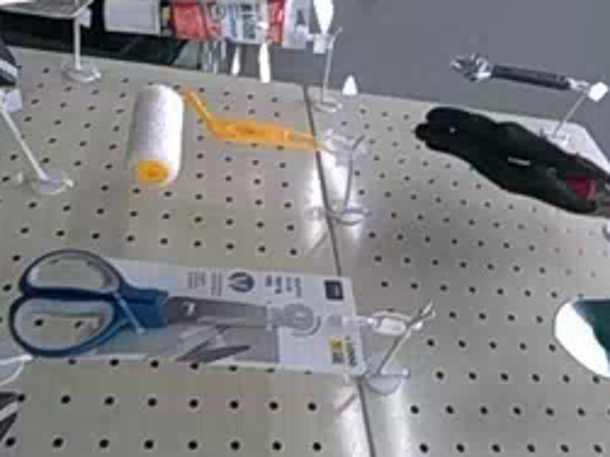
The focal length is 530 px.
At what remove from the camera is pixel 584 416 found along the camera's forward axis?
1.450 feet

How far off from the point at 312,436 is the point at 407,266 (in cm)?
19.4

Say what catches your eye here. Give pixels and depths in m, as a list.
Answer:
- scissors (95,307): 0.300 m

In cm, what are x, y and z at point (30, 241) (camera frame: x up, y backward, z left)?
(-1.1, -41.2, 22.5)

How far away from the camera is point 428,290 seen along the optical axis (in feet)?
1.606

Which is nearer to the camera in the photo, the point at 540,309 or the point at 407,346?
the point at 407,346

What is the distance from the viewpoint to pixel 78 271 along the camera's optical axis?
12.51 inches

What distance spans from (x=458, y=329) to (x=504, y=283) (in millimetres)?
84

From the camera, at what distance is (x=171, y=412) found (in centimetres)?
35.5

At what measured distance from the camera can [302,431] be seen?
373mm

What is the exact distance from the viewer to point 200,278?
339 mm

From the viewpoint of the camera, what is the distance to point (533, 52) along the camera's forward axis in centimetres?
211.1

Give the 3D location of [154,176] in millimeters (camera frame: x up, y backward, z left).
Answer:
(40, -394, 115)

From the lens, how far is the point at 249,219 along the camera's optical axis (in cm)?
49.1

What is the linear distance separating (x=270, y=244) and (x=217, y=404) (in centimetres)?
16.0

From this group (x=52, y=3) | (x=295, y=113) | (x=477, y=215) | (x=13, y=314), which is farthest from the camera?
(x=295, y=113)

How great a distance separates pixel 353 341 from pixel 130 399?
15.9 centimetres

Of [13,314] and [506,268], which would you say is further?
[506,268]
